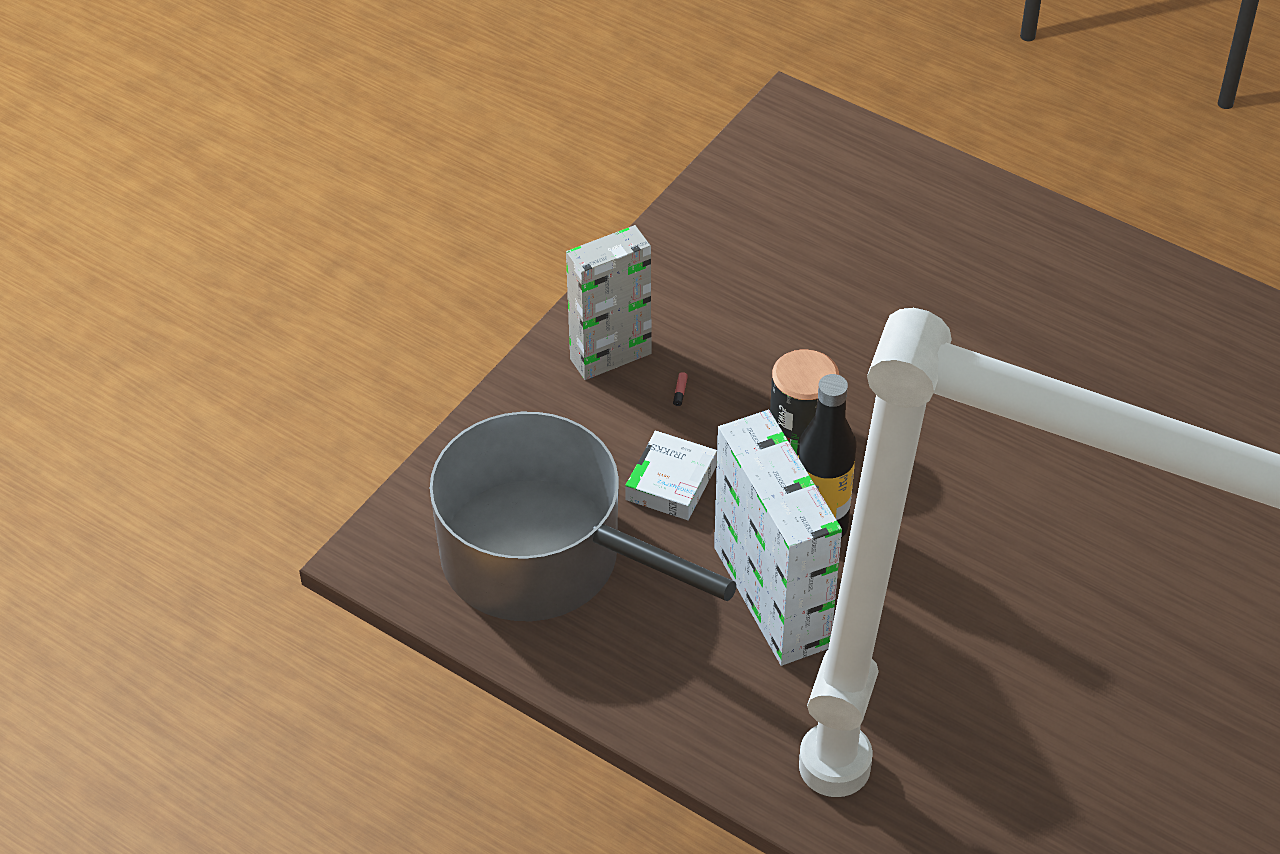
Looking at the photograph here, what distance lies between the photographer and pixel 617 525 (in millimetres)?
2595

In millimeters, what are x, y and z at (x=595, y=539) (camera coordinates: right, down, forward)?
(-46, 117, 2501)

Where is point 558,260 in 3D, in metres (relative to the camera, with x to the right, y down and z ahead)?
(-0.137, -0.279, 4.027)

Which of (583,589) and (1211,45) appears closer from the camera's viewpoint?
(583,589)

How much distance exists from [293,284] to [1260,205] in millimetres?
1647

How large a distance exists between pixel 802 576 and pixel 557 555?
25.8 centimetres

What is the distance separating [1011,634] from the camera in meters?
2.550

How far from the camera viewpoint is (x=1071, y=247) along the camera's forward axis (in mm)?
2922

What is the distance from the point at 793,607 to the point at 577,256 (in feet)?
1.593

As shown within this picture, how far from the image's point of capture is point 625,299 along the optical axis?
2719 millimetres

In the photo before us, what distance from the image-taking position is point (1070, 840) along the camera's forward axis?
2.388 metres

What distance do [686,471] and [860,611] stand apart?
1.652ft

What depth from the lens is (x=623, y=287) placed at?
106.38 inches

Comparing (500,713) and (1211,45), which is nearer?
(500,713)

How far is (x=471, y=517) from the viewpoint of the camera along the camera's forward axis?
104.37 inches

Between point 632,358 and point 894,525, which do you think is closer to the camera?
point 894,525

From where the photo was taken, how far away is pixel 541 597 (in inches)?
99.72
